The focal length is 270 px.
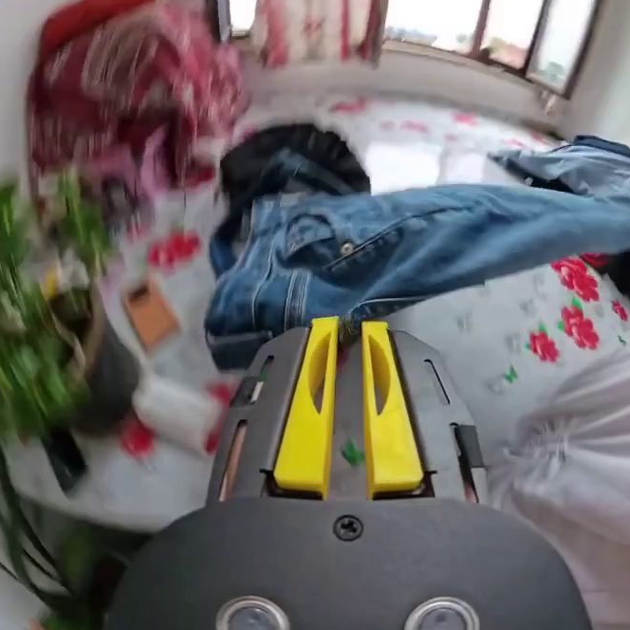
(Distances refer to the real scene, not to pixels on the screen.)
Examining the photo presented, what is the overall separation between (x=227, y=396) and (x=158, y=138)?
793mm

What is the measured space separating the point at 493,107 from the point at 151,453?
8.700 feet

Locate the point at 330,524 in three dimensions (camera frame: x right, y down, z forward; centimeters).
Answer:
(0.2, 4.4, 4.6)

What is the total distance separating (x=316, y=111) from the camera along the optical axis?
1.174 metres

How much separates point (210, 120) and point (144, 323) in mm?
756

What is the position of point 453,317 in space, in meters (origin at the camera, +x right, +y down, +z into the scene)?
(0.268, 0.003, 0.468)

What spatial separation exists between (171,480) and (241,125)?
4.569ft

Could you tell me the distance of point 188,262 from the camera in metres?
0.570

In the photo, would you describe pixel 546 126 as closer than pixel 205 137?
No

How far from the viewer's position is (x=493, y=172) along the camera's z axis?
84.1 cm

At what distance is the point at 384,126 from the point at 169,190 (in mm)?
982

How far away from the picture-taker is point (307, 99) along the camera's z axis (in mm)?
1316

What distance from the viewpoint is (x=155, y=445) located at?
355mm

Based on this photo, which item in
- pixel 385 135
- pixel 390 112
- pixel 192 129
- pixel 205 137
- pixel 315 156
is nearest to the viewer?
pixel 315 156

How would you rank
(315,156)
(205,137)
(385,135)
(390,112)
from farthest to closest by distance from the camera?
(390,112), (385,135), (205,137), (315,156)

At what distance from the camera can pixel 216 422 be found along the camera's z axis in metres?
0.373

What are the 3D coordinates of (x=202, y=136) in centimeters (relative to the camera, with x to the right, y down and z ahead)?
(-42.4, -63.5, 80.0)

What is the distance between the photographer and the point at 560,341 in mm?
422

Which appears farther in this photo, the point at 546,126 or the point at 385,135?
the point at 546,126

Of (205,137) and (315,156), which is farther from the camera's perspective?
(205,137)

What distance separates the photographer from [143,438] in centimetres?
36.1

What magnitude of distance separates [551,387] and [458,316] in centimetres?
24.2

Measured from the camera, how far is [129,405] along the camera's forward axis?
1.203ft
